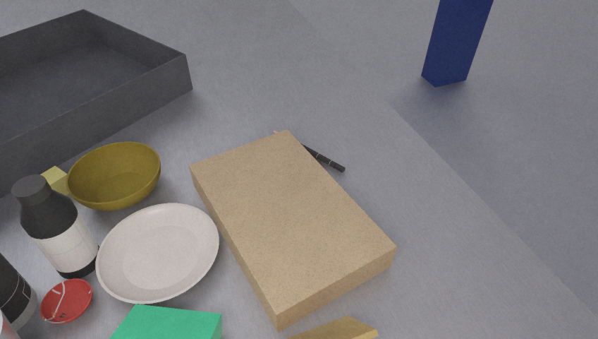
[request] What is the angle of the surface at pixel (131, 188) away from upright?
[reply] 90°.
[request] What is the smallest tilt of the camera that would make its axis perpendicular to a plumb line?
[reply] 44°.
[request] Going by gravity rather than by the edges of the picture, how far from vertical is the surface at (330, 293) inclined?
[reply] 0°.
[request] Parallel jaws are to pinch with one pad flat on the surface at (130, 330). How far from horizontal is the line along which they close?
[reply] 65°.
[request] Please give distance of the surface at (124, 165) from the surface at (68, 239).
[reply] 18.0 centimetres.
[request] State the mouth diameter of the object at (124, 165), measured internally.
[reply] 11.4 centimetres.
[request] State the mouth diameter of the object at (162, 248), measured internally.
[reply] 13.3 centimetres.
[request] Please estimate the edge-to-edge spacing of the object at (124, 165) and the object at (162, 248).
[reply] 1.2 centimetres.
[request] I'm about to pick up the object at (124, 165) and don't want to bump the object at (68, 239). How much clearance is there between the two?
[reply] 3.1 centimetres.
